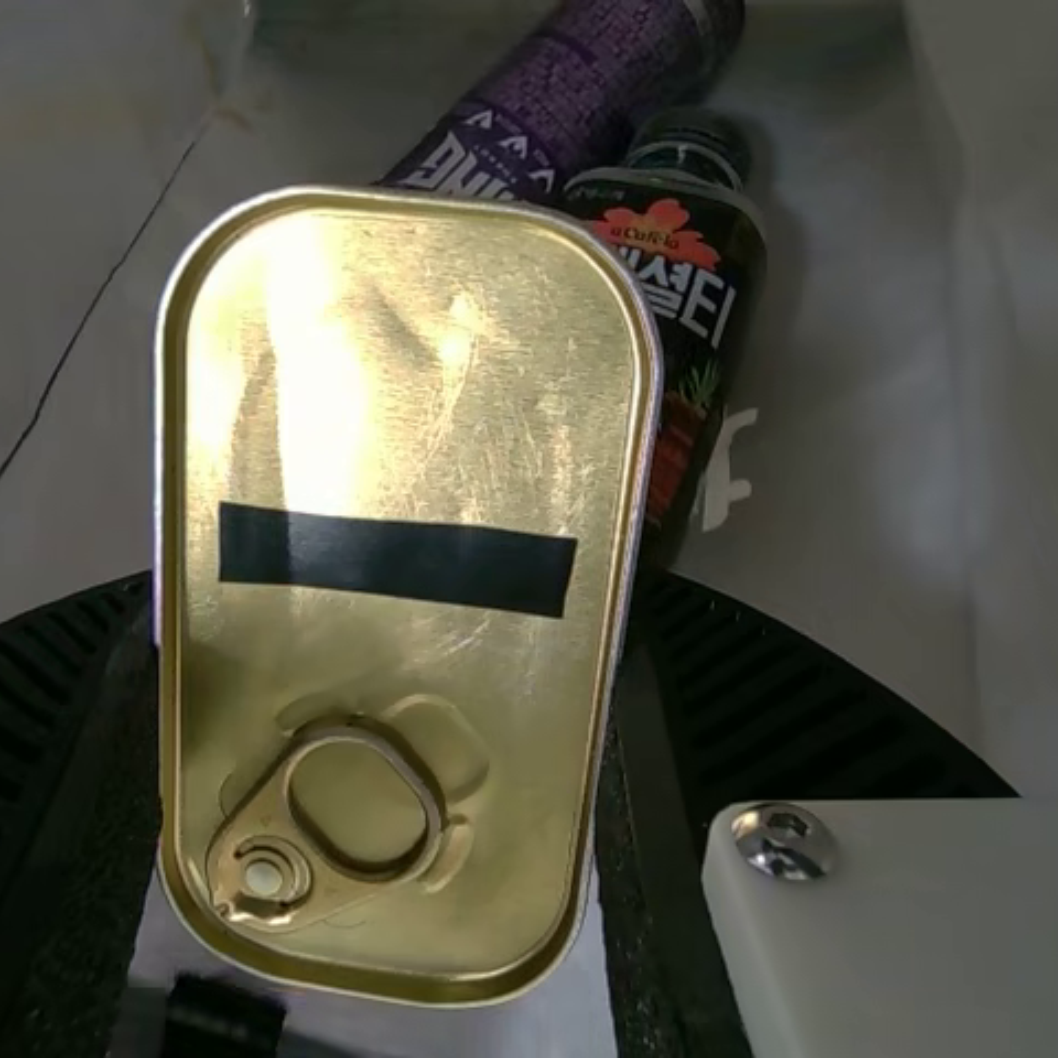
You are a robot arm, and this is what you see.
> If I'm looking through this camera, how far away is the bottle?
22.5 centimetres
> What's the distance from my viewpoint to the SPAM tin?
9.6 centimetres
> What does the SPAM tin measure lengthwise?
9.6 centimetres
> Edge to edge, how wide is the SPAM tin?
5.4 centimetres
